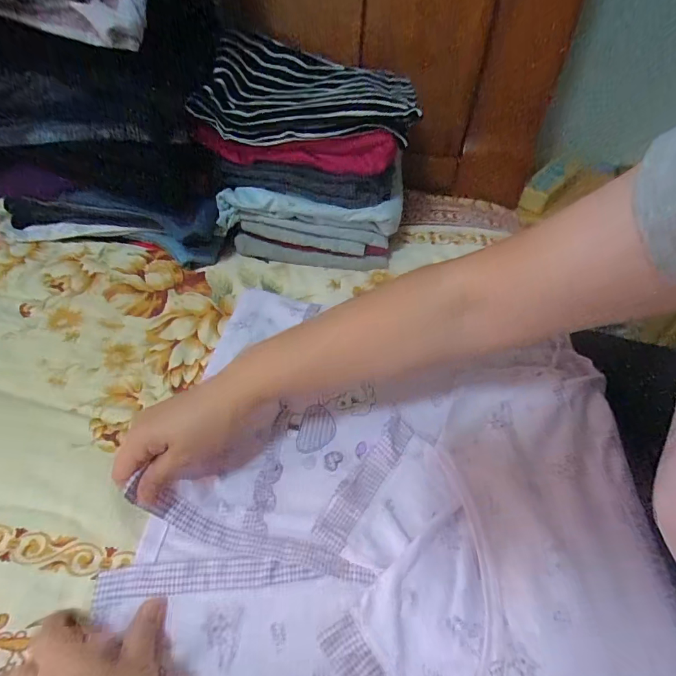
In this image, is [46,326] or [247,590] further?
[46,326]

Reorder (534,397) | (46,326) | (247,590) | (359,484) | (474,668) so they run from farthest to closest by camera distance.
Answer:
1. (46,326)
2. (534,397)
3. (359,484)
4. (247,590)
5. (474,668)

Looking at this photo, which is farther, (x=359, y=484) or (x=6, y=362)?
(x=6, y=362)

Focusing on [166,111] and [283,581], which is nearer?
[283,581]

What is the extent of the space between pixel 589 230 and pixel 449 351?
0.127m

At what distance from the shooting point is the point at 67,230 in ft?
1.900

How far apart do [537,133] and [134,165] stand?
70.5cm

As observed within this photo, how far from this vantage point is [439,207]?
67.2 centimetres

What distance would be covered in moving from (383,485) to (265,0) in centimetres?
47.8

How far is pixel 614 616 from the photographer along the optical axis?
0.996 feet

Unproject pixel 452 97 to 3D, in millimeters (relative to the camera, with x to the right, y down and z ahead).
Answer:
(174, -364, 624)

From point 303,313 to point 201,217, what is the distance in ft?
0.633

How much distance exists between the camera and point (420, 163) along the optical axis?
741mm

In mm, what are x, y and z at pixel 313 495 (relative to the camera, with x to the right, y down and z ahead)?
(-22, 141, 368)

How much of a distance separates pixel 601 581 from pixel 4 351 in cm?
61.6

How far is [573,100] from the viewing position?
723 millimetres

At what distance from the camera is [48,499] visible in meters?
0.362

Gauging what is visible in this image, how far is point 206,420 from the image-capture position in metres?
0.324

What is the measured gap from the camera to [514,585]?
313 mm

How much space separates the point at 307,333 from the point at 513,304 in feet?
0.525

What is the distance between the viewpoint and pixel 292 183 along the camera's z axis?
0.532 metres

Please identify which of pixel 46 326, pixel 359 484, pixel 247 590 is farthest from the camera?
pixel 46 326

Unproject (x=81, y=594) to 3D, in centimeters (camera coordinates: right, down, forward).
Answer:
(-19.7, 19.6, 31.6)
